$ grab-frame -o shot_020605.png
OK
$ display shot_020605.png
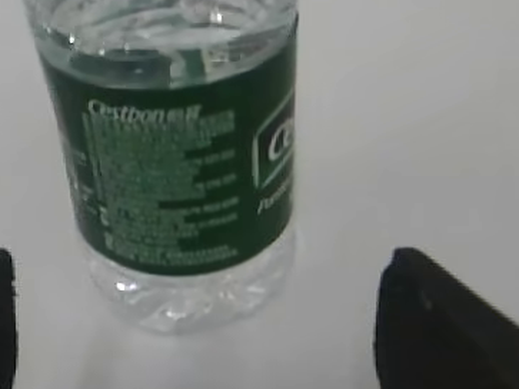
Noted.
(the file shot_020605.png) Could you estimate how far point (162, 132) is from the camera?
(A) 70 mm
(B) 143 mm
B
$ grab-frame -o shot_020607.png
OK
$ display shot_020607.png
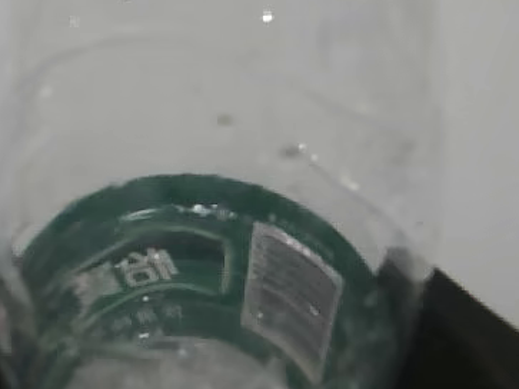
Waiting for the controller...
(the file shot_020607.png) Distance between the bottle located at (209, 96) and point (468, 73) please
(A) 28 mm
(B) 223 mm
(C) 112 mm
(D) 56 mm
C
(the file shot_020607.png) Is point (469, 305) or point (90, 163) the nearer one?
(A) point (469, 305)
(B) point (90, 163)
A
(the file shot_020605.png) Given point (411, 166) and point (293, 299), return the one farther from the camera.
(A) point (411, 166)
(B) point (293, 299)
A
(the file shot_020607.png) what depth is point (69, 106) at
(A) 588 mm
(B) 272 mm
B
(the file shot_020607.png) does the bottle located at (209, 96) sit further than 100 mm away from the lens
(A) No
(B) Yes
B
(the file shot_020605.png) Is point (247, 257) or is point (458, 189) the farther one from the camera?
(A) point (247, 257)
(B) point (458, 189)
B
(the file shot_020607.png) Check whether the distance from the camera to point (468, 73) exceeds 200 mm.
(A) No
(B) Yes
B
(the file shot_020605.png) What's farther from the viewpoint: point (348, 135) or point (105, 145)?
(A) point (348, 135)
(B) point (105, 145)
A
